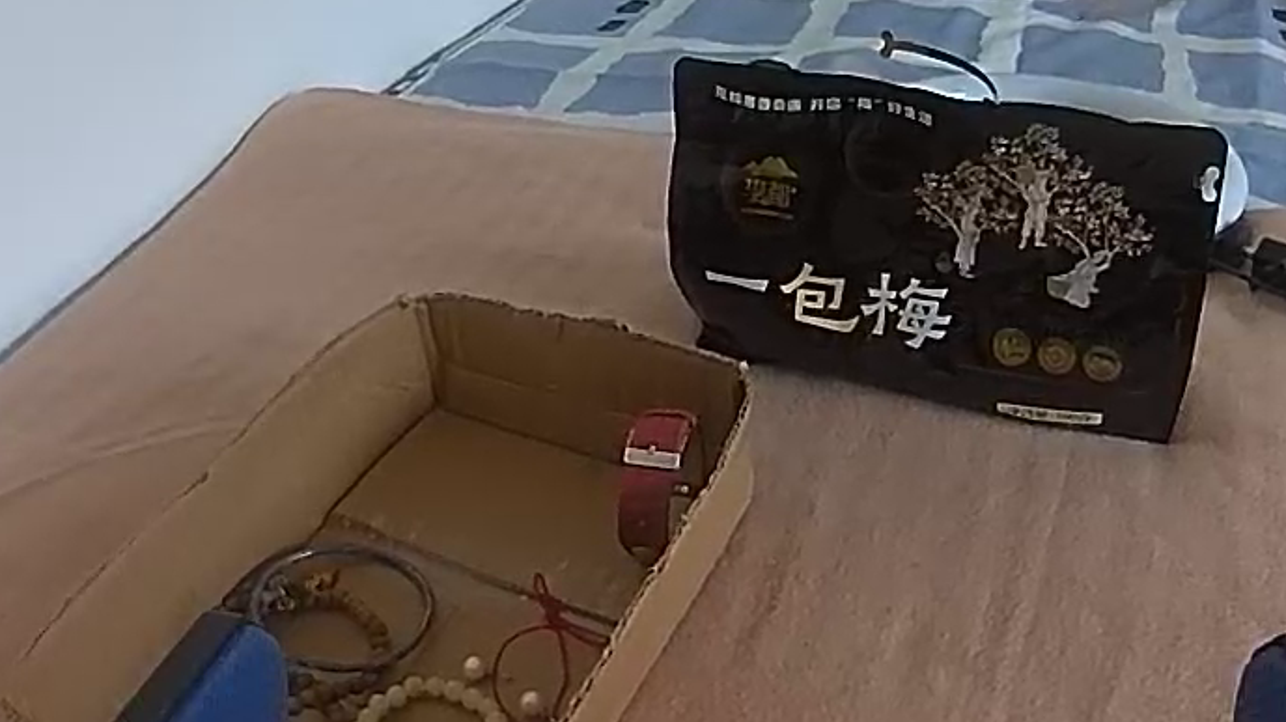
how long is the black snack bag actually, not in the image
9.2 inches

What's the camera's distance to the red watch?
15.5 inches

